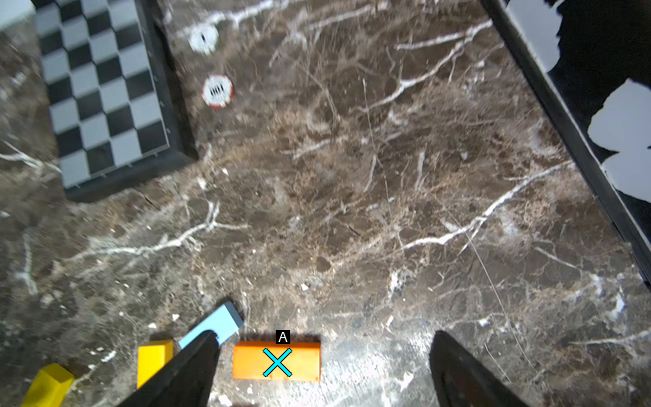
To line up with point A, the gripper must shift left.
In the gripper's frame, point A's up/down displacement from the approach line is 0.14 meters down.
